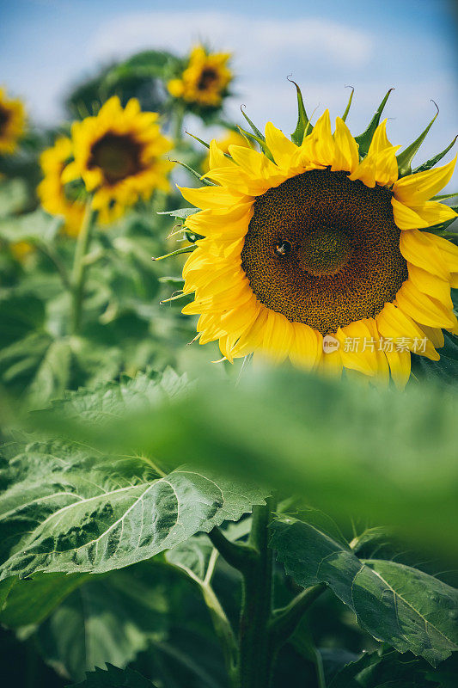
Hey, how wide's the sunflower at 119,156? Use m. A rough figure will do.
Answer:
Roughly 0.16 meters.
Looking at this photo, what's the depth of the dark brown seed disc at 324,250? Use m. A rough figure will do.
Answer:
Roughly 0.75 meters.
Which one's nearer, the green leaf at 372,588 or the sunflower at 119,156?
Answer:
The green leaf.
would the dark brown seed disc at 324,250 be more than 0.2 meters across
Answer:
No.
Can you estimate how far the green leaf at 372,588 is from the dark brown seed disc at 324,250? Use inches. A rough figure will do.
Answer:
Roughly 11 inches.
